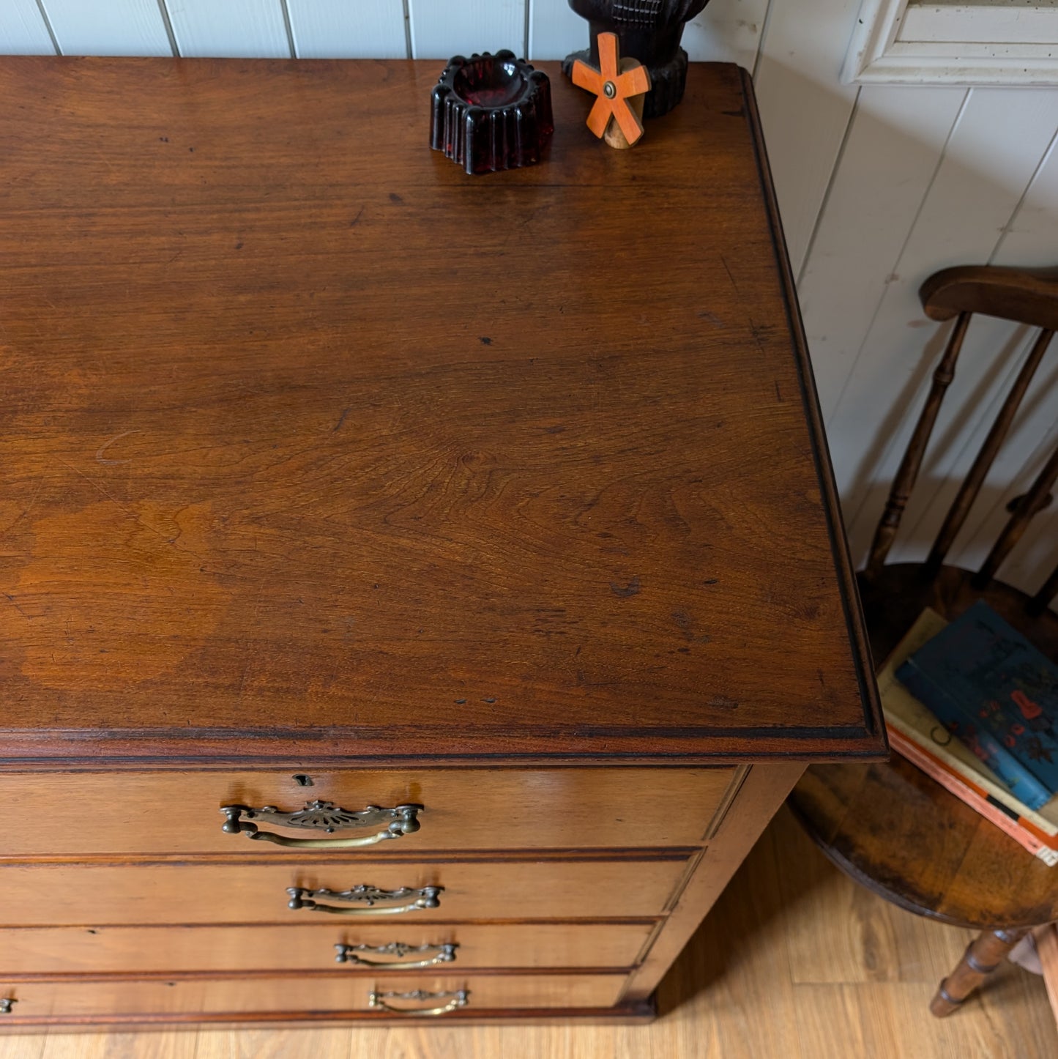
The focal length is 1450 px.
**How much larger is the depth of the turned chair leg at x=974, y=968 than that of the brass drawer handle at x=322, y=822 in meters? Return JSON.**
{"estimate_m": 0.51}

**Compute the depth of the point at x=1056, y=807 in camera coordinates. (Unit: meters) Return JSON.**
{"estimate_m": 1.45}

**What is the distance between the camera and the wooden windmill toy in meters? Return JSON.**
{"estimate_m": 1.21}

